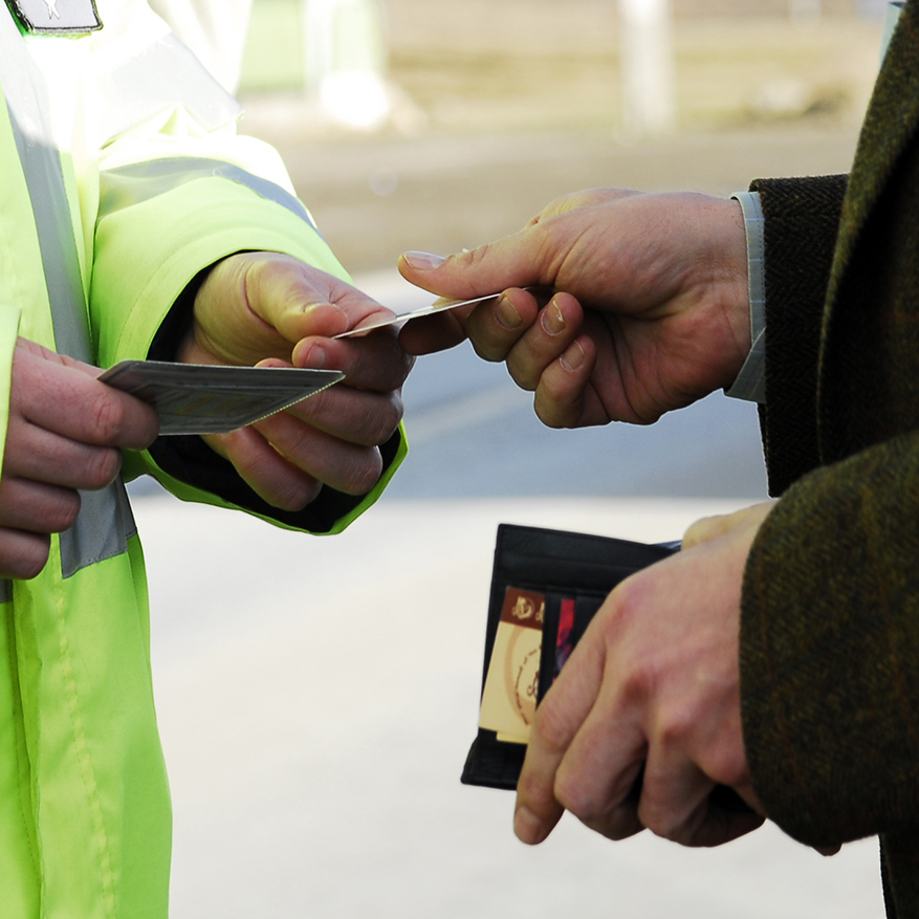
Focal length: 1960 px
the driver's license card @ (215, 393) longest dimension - 89 mm
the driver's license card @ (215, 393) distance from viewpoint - 720 mm
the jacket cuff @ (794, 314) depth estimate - 783 mm
